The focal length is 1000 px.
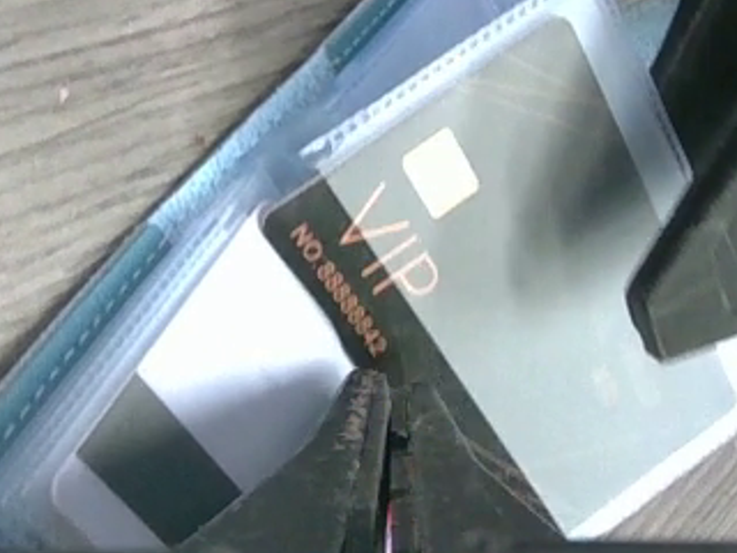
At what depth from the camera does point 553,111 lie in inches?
5.77

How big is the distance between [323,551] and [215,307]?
57 millimetres

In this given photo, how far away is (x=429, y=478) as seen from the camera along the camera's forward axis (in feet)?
0.329

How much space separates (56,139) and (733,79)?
103 mm

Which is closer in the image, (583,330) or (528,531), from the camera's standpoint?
(528,531)

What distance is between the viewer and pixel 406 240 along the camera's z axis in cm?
14.7

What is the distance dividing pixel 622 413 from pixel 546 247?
34 mm

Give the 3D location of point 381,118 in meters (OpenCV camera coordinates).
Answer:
(0.002, -0.023, 0.143)

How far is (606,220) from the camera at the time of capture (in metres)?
0.154

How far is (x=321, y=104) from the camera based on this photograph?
0.151 meters

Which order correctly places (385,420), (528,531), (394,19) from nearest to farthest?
(528,531) → (385,420) → (394,19)

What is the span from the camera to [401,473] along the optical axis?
0.347 ft

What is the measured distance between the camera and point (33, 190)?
0.127m

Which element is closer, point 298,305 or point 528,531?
point 528,531

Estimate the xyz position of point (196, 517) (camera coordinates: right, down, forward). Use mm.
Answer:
(-21, 30, 126)

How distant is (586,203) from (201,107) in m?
0.060

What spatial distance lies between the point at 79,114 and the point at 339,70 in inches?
1.72

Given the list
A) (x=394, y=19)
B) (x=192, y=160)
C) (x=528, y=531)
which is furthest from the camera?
(x=394, y=19)

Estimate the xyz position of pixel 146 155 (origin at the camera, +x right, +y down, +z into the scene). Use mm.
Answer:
(-31, -17, 139)

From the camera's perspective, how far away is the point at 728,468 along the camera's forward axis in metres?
0.276

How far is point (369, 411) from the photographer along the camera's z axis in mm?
126

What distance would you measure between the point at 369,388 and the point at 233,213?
0.031 meters

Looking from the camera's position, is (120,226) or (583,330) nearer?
(120,226)
